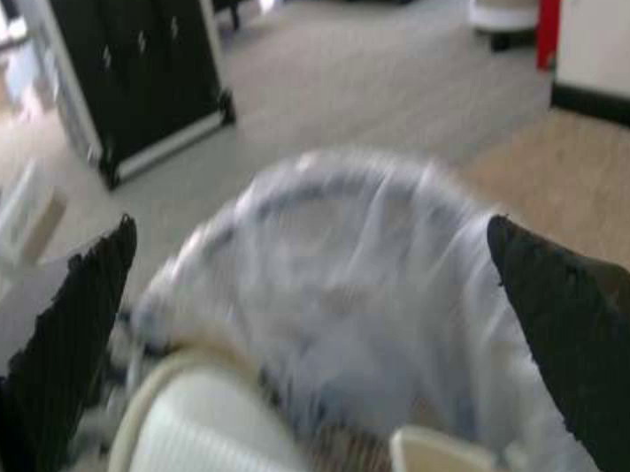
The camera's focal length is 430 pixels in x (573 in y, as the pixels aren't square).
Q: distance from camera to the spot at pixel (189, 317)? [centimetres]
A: 22.8 centimetres
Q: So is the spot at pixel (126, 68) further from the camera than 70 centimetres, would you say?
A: yes
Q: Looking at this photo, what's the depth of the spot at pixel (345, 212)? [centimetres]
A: 24.1 centimetres
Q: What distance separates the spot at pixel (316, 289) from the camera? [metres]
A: 0.250 metres
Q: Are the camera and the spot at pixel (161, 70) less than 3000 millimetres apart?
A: yes
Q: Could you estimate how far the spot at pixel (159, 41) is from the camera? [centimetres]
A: 123.1 centimetres
